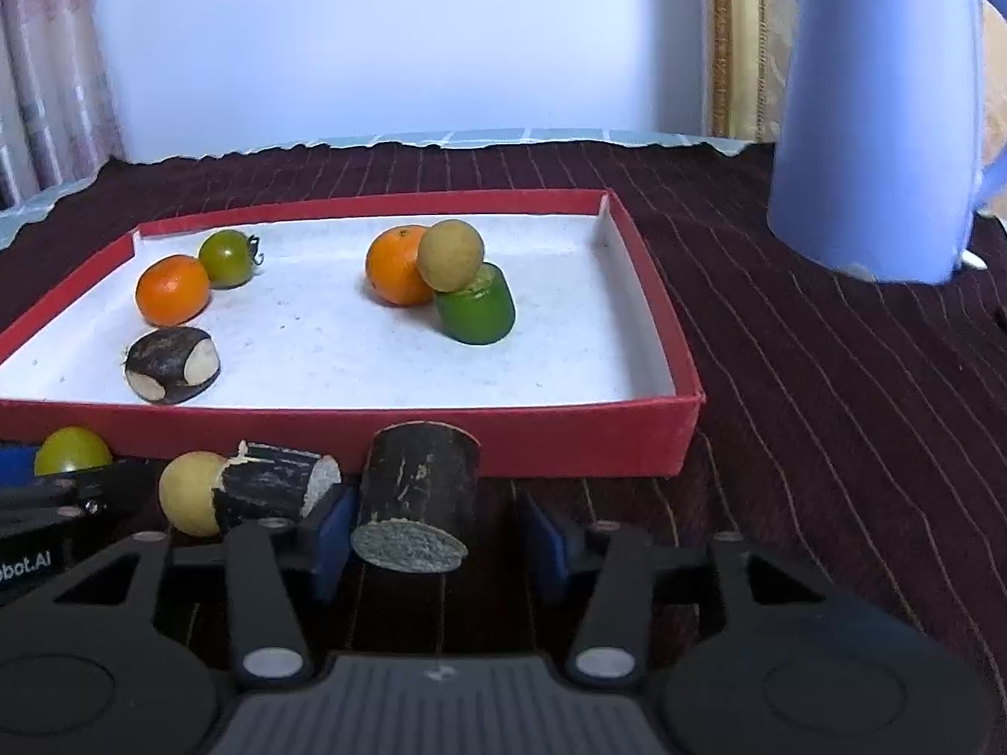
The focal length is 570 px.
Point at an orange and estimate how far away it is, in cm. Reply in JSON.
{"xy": [393, 273], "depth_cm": 26.2}
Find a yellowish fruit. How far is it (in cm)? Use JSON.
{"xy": [448, 256], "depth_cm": 22.1}
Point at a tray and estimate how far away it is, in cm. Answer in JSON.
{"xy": [600, 328], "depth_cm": 24.8}
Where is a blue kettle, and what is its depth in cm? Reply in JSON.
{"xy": [878, 184], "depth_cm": 24.3}
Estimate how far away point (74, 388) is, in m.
0.249
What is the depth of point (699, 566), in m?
0.083
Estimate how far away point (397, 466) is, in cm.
14.4
